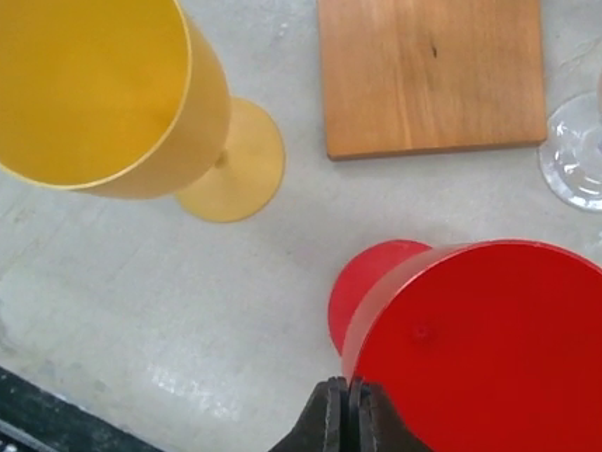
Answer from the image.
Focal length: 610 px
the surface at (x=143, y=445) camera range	14.7 inches
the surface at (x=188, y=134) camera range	8.6 inches
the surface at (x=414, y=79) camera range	13.2 inches
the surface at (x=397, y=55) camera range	13.4 inches
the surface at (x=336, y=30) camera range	13.8 inches
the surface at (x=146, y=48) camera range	10.7 inches
